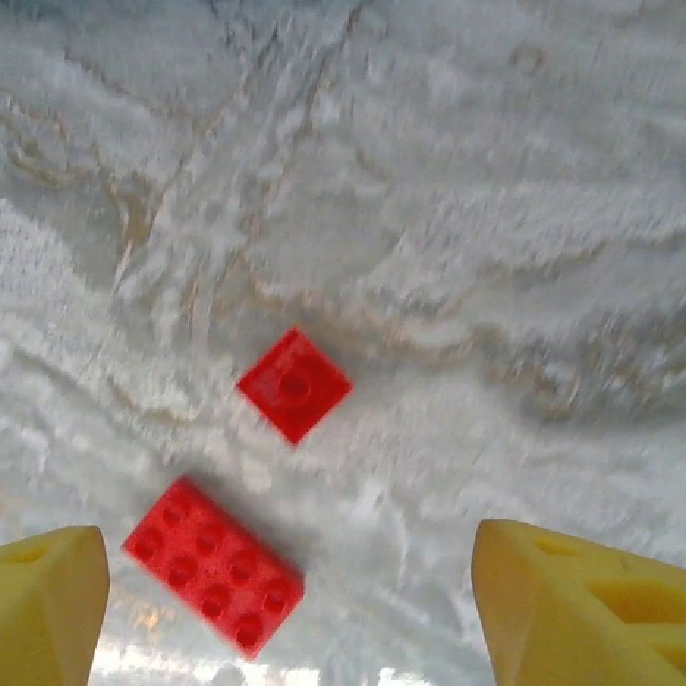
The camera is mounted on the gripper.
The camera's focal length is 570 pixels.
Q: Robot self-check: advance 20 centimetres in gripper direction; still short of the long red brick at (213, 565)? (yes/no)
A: No
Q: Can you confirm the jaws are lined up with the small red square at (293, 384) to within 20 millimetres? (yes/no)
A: No
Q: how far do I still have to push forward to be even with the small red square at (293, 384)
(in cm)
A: 11.4 centimetres or so.
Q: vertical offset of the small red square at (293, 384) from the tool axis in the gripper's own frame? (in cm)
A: Move 3.5 centimetres down.
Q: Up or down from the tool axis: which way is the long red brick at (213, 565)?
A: Shift down.
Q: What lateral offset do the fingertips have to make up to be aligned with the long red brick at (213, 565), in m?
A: Probably 0.027 metres to the left.
